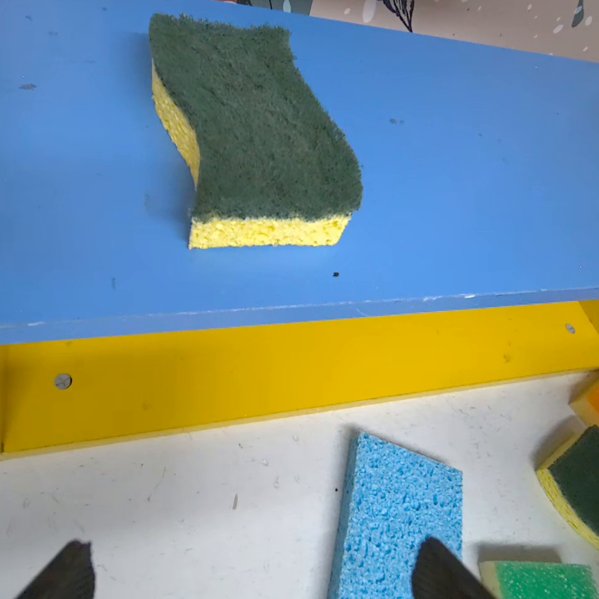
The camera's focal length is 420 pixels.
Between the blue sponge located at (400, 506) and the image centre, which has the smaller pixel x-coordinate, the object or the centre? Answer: The centre
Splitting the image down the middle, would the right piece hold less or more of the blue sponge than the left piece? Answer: More
